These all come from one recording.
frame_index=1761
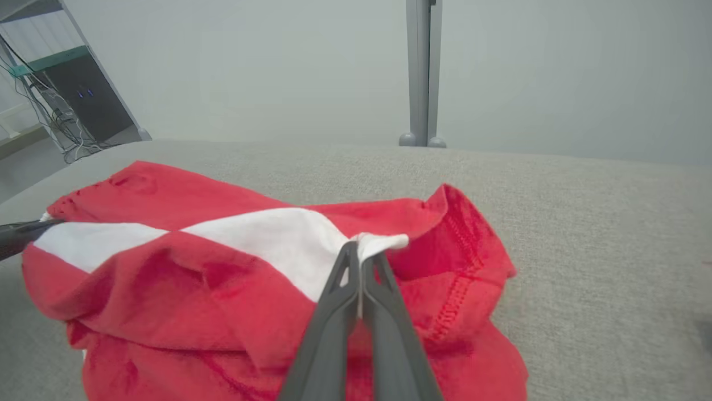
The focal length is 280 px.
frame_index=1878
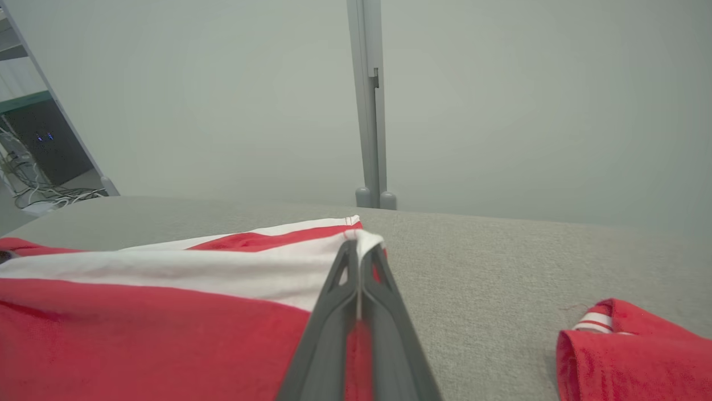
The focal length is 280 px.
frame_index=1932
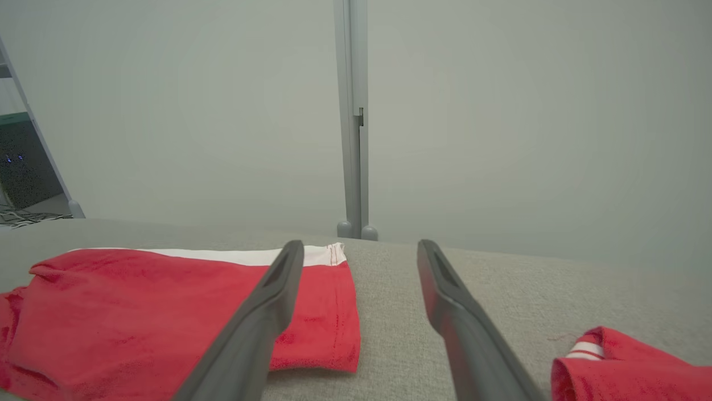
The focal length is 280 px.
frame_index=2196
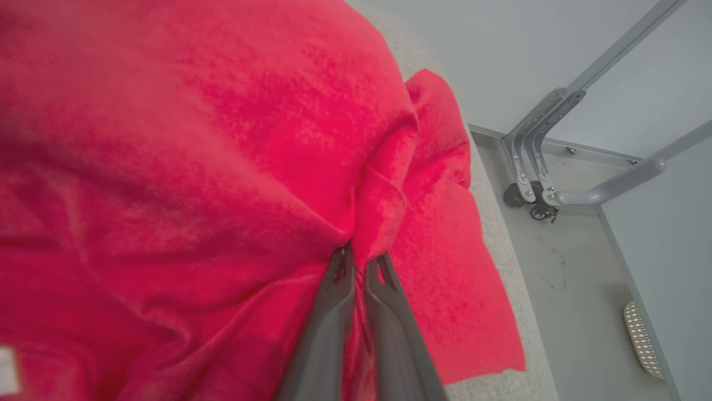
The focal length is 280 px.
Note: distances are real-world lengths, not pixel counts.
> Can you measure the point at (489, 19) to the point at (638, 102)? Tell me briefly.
About 51.8 centimeters, straight-line.
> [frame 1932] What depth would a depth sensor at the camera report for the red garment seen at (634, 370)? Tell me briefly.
About 13.7 centimeters from the camera.
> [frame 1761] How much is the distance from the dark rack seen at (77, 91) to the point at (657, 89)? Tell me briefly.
Somewhere around 258.0 centimeters.
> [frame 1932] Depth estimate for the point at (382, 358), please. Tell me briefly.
Approximately 18.9 centimeters.
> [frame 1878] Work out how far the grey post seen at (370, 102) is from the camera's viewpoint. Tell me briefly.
That's 61.1 centimeters.
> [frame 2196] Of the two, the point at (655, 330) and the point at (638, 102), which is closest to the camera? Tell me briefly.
Closer: the point at (655, 330)
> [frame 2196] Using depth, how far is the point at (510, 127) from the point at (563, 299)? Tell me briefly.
About 45.9 centimeters.
